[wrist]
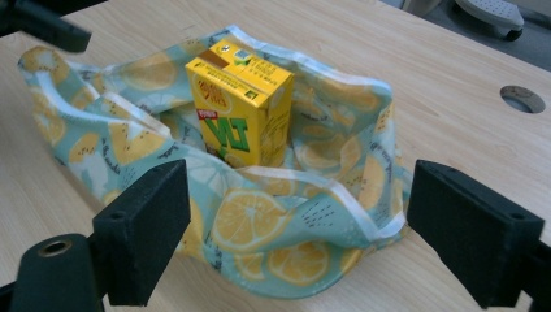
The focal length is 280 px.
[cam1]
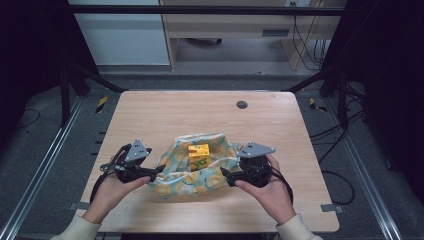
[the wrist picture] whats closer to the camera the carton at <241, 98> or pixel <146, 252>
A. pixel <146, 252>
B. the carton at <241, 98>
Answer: A.
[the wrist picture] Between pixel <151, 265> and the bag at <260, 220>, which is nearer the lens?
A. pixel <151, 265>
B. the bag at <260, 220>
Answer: A.
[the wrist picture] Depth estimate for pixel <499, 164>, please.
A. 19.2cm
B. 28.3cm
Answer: B.
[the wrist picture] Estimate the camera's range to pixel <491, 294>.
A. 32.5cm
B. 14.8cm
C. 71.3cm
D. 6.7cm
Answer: D.
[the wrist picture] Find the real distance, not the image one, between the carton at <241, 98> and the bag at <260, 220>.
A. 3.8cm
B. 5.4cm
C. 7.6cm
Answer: C.
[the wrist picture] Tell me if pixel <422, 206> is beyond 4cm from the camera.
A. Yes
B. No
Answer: A.
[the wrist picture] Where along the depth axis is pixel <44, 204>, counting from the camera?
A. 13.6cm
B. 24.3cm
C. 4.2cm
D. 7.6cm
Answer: B.
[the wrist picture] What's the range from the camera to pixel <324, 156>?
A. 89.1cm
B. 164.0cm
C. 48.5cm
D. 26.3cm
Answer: D.
